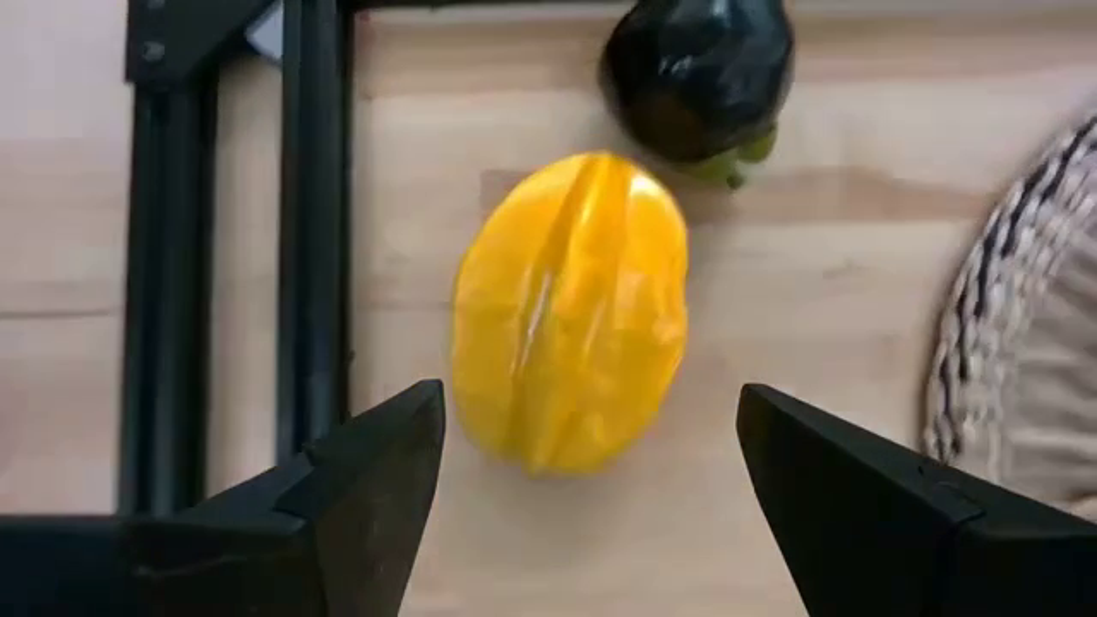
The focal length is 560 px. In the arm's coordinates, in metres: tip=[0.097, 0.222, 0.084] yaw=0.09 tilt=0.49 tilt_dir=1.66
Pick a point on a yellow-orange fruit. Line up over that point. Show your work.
Yellow-orange fruit: pixel (569, 336)
Where the gripper would land: (586, 403)
Gap right in the picture ≈ -0.004 m
Gap up in the picture ≈ 0.018 m
Picture right, in the arm's axes = (cos(yaw), sin(yaw)) = (cos(0.09), sin(0.09)) = (0.996, 0.090)
Picture up, in the arm's axes = (-sin(yaw), cos(yaw)) = (-0.090, 0.996)
Move = gap right × picture right + gap up × picture up = -0.004 × (0.996, 0.090) + 0.018 × (-0.090, 0.996) = (-0.006, 0.018) m
New position = tip + move = (0.097, 0.222) + (-0.006, 0.018) = (0.091, 0.240) m
Length of the move = √((-0.006)² + 0.018²) = 0.019 m
Already lined up (within 0.02 m)? 0.019 < 0.02, so yes
